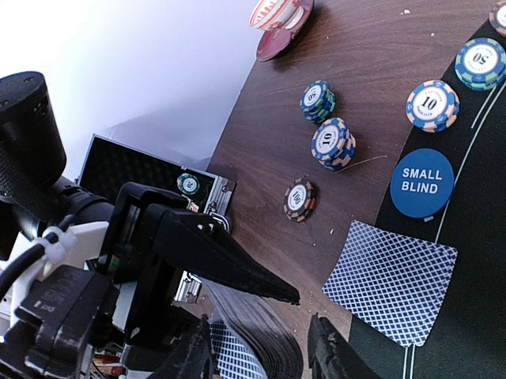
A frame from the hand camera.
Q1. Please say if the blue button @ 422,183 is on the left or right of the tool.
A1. right

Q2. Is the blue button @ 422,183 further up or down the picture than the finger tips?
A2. up

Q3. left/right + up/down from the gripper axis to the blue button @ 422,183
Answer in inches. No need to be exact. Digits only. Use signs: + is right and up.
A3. 4, 1

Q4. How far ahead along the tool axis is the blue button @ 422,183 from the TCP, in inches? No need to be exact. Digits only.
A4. 3

